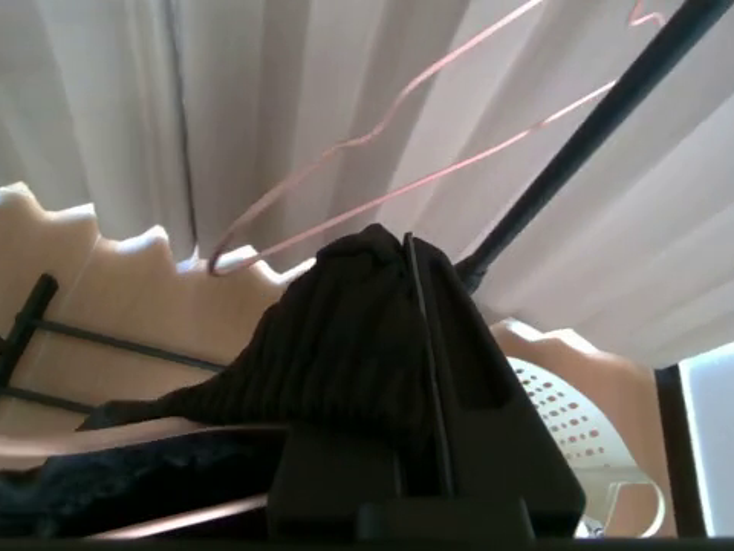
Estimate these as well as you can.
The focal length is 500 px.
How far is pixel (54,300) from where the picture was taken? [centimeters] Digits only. 118.1
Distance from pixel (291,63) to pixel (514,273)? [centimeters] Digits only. 71.5
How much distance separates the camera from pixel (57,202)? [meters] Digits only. 1.207
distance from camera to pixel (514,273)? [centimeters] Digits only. 119.8
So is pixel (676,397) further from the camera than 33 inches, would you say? Yep
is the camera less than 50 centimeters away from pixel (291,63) Nope
